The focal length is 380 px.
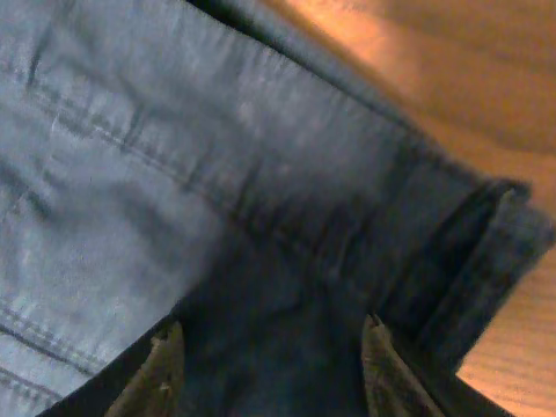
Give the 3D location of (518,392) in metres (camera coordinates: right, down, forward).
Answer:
(0.076, 0.058, 0.119)

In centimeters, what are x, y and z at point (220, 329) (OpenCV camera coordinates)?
(-1.8, 3.8, 11.8)

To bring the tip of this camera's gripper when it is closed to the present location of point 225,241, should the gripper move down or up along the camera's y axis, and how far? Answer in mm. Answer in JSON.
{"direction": "up", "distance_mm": 24}

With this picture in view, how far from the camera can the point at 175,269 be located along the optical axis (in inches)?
4.65

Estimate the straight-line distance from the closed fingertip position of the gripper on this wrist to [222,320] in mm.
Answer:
27

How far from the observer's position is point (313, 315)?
0.12 metres

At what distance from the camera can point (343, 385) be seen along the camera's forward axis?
117 mm

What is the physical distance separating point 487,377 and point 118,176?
0.13 m

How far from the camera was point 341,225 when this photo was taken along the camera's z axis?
4.56 inches

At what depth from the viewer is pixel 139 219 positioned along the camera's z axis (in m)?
0.12

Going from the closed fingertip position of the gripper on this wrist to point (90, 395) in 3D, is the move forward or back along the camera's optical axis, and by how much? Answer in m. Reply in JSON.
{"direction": "back", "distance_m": 0.037}

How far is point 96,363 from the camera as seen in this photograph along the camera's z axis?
0.12 metres

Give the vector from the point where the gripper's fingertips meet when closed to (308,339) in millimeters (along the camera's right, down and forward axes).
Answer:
(12, 6, 21)

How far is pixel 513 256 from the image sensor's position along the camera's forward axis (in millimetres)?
114

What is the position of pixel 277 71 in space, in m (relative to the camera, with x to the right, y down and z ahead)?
(0.000, -0.042, 0.116)

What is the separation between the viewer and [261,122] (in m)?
0.12

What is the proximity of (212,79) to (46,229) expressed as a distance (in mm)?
73

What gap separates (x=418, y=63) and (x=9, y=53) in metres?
0.13

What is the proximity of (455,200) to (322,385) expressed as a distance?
0.07 m

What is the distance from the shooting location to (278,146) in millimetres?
117

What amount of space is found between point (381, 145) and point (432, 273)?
0.04 metres

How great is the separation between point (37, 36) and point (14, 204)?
55 mm
